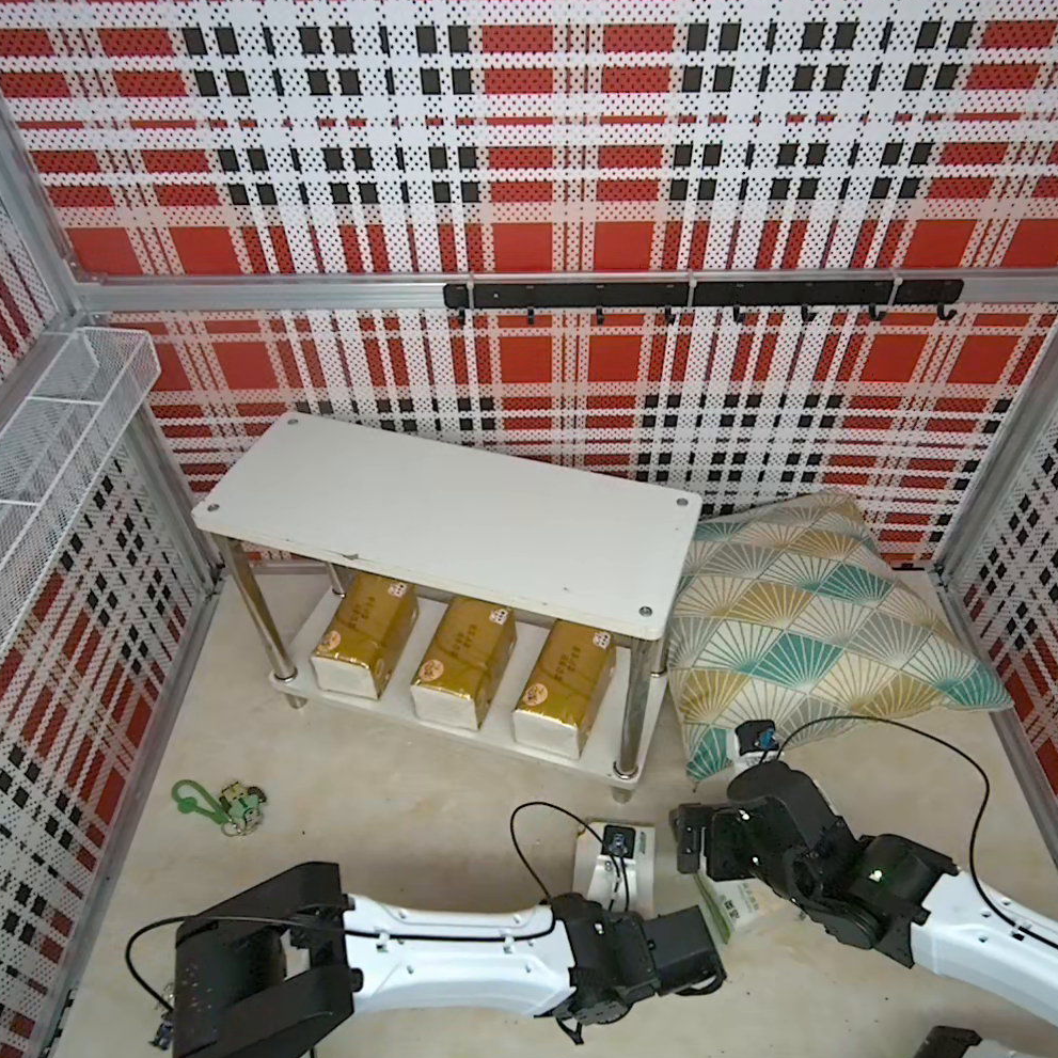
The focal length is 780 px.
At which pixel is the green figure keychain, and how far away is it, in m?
(238, 809), 0.954 m
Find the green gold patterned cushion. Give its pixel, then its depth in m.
(792, 614), 0.953 m
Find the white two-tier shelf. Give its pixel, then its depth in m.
(518, 608), 0.739 m
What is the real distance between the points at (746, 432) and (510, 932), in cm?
82.4
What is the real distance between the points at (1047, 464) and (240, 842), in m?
1.15
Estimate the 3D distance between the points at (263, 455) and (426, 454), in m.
0.18
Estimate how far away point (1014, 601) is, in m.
1.13
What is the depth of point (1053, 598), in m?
1.04
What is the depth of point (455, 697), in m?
0.92
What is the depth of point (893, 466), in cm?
115.7
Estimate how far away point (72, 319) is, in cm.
90.3
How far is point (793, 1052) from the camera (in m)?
0.80
